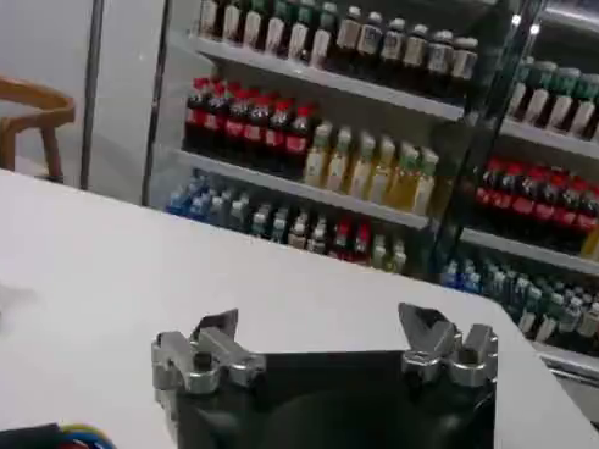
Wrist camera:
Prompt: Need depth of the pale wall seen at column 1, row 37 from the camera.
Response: The range from the camera to the pale wall seen at column 1, row 37 is 1.94 m.

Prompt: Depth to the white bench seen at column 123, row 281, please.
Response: Measured from the camera, the white bench seen at column 123, row 281 is 0.44 m away.

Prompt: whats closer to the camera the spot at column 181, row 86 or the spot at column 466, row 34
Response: Comparing how far the spot at column 181, row 86 and the spot at column 466, row 34 are from the camera, the nearer is the spot at column 466, row 34.

